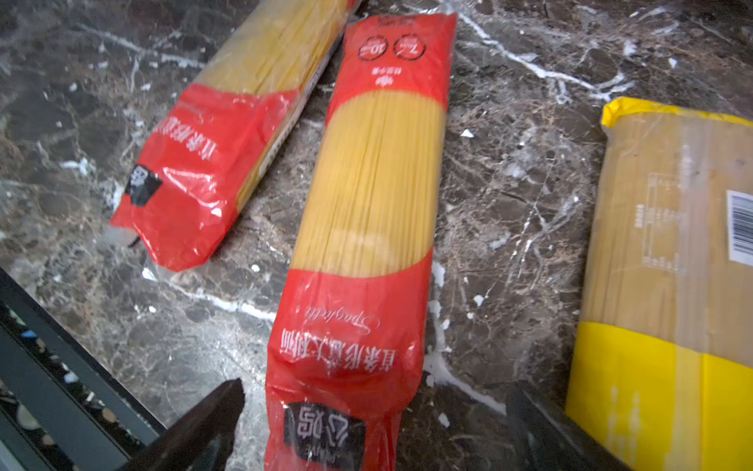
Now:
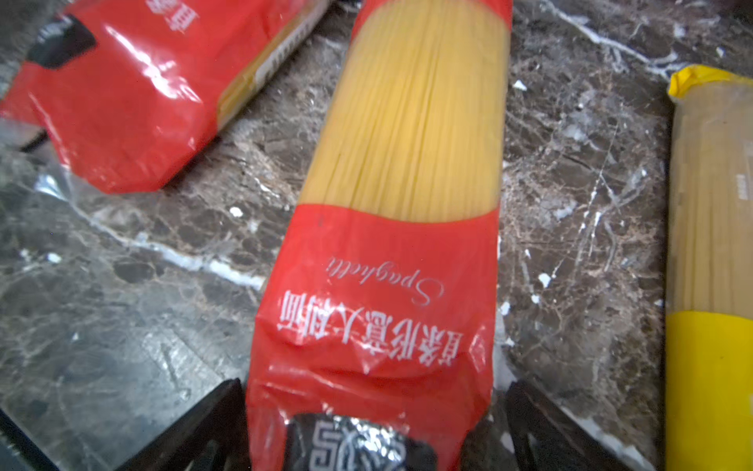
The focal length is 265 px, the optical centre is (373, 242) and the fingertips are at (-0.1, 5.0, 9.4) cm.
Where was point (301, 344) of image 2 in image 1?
[292, 362]
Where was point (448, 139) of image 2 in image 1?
[386, 212]
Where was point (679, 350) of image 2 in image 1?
[578, 351]
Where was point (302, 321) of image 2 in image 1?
[293, 347]
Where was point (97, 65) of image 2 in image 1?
[164, 196]
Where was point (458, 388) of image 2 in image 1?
[389, 386]
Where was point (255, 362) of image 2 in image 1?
[268, 372]
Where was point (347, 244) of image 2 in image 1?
[318, 296]
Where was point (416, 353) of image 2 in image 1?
[362, 365]
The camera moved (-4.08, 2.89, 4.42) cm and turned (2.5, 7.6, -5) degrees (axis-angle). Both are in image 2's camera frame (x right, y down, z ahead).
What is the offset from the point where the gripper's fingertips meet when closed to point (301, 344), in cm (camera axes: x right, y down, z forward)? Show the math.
In image 1: (292, 362)
Lens distortion: small
Corrected for the turn = (292, 362) rotated by (-2.5, -7.6, 5) degrees = (238, 374)
Parallax in x = 238 - 301 = -63 px
Pixels from centre = 238 - 373 = -135 px
Depth = (focal length × move right - pixels from centre × move ahead) / parallax = (265 × (-4.08) - (-135) × 4.42) / (-63) = (-1081.2 - (-596.7)) / (-63) = -484.5 / (-63) = 7.7 cm
Right of the camera ≈ -2.1 cm
Down from the camera ≈ 2.8 cm
Offset = (right, down, depth) - fingertips = (-2.1, 2.8, 7.7) - (-0.1, 5.0, 9.4) = (-2.0, -2.2, -1.7) cm
Between the fingers? no
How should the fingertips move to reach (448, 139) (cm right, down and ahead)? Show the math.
In image 1: (386, 212)
Lens distortion: small
Corrected for the turn = (386, 212) rotated by (-2.5, -7.6, 5) degrees = (353, 223)
Parallax in x = 353 - 448 = -95 px
Pixels from centre = 353 - 373 = -20 px
Depth = (focal length × move right - pixels from centre × move ahead) / parallax = (265 × (-4.08) - (-20) × 4.42) / (-95) = (-1081.2 - (-88.4)) / (-95) = -992.8 / (-95) = 10.5 cm
Right of the camera ≈ 2.9 cm
Down from the camera ≈ -3.8 cm
Offset = (right, down, depth) - fingertips = (2.9, -3.8, 10.5) - (-0.1, 5.0, 9.4) = (3.0, -8.8, 1.1) cm
Between the fingers? no
